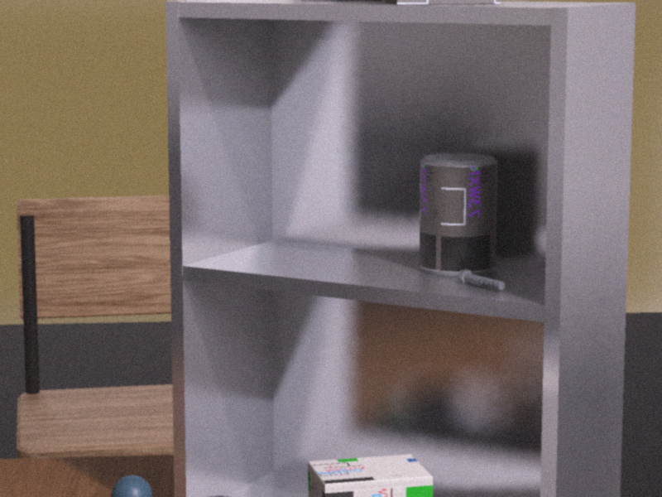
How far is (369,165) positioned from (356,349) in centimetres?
19.7

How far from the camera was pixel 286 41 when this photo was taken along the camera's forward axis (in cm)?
172.6

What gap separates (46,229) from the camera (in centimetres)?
326.8

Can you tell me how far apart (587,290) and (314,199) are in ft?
1.194

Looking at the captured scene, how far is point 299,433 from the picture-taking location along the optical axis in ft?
5.882

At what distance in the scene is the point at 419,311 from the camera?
5.565ft

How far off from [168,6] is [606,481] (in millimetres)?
620

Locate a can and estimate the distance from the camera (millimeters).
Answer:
[458,213], 1561 millimeters

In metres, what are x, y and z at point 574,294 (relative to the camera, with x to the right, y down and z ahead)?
(0.216, 0.041, 1.461)

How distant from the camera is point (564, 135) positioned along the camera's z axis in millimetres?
1408

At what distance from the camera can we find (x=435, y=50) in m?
1.642

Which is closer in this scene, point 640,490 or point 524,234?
point 524,234

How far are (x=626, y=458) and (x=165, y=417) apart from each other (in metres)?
1.702

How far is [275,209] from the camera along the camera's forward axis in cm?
176.4

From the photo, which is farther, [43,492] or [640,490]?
[640,490]

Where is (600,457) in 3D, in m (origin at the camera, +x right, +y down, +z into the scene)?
(0.254, 0.197, 1.558)

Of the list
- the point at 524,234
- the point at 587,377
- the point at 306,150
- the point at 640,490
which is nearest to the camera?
the point at 587,377

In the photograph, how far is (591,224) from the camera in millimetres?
1482
